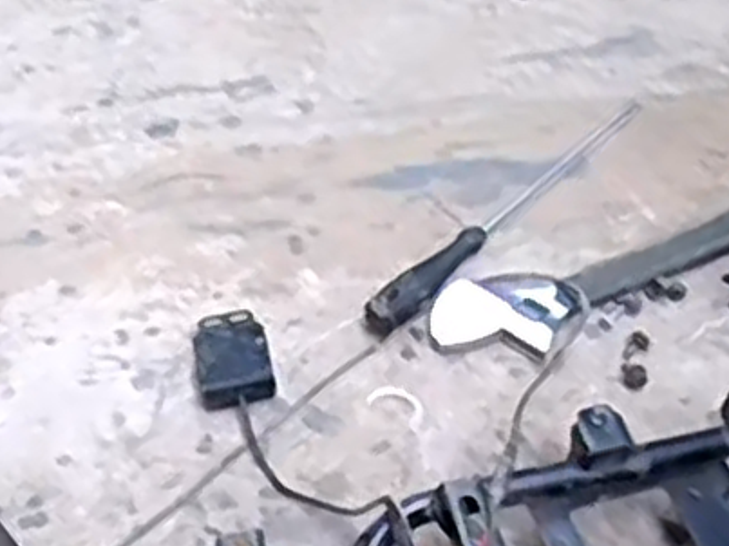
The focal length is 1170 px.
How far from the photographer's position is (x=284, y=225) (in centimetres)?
86.8

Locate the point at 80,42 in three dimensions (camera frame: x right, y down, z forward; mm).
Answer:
(-251, -204, 1016)

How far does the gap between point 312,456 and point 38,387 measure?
19.5 cm

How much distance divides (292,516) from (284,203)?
270mm

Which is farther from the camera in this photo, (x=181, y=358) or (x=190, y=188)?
(x=190, y=188)

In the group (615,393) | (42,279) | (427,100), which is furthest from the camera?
(427,100)

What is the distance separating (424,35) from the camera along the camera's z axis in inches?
39.19

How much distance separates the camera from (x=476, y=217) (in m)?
0.873

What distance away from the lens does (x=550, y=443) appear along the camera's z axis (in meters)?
0.730

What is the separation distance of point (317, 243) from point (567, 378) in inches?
8.19

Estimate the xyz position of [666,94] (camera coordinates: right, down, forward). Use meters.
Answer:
(0.237, -0.140, 0.938)

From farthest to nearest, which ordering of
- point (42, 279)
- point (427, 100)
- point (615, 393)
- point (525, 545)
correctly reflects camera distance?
point (427, 100) → point (42, 279) → point (615, 393) → point (525, 545)

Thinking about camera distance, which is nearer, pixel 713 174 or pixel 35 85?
pixel 713 174

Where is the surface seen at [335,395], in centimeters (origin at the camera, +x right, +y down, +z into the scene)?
(-1.9, 8.0, 76.3)

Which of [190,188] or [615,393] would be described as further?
[190,188]

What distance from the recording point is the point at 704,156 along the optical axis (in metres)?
0.903

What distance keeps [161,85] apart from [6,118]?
5.22 inches

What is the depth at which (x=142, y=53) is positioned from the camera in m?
1.004

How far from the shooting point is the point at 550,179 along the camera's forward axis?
895 mm

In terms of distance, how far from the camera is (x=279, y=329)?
2.603ft

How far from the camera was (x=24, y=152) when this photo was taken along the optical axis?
92.8 cm

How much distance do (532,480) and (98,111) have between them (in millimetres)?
508

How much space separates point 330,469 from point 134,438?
0.129 m
